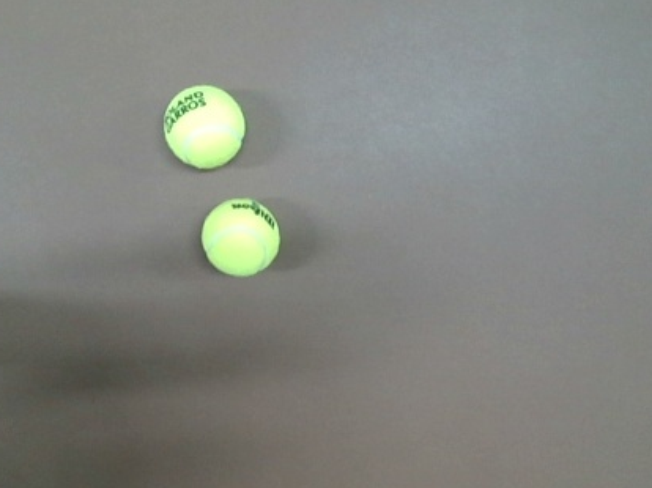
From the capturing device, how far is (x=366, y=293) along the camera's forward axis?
58.0cm

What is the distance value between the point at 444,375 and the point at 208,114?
1.071 feet

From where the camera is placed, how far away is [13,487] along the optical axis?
60.3 centimetres

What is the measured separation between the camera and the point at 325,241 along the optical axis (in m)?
0.57

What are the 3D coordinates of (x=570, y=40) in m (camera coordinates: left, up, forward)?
(-0.214, 0.177, 0.552)

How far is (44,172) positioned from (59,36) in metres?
0.12

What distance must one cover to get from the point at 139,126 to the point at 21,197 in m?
0.13

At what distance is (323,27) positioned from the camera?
0.55 m

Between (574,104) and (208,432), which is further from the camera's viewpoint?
(208,432)

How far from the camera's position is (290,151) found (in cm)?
56.4

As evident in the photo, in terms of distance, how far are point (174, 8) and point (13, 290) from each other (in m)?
0.30

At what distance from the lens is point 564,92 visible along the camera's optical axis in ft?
1.83

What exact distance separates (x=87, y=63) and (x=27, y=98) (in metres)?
0.07

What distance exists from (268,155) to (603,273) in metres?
0.33

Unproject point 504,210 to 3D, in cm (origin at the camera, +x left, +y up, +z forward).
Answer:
(-16.4, 3.0, 57.0)

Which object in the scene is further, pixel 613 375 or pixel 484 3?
pixel 613 375

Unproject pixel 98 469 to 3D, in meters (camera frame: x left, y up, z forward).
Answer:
(0.234, -0.232, 0.600)

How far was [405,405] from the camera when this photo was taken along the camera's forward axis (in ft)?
1.95

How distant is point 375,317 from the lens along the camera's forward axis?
58.2 cm

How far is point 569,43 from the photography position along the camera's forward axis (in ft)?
1.81

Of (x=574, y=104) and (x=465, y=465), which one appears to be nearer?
(x=574, y=104)
